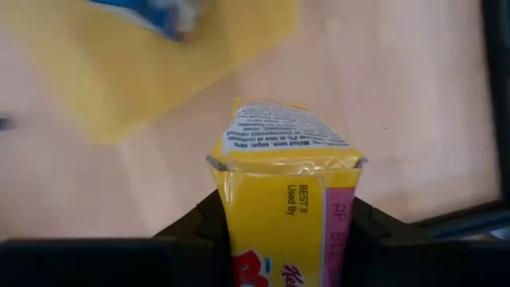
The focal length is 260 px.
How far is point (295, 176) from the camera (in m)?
0.064
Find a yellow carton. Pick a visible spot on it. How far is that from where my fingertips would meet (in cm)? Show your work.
Where the fingertips would meet: pixel (279, 186), depth ~ 10.9 cm
Yellow carton: pixel (278, 198), depth ~ 6.5 cm
Ahead = object depth - fingertip depth = 6.5 - 10.9 = -4.4 cm
Right of the fingertips ~ -0.4 cm
Down from the fingertips ~ -0.5 cm
Total distance = sqrt(ahead**2 + right**2 + down**2) = sqrt((-4.4)**2 + (-0.4)**2 + (-0.5)**2) = 4.4 cm
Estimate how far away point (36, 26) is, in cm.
24.2
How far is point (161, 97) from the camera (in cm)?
25.7
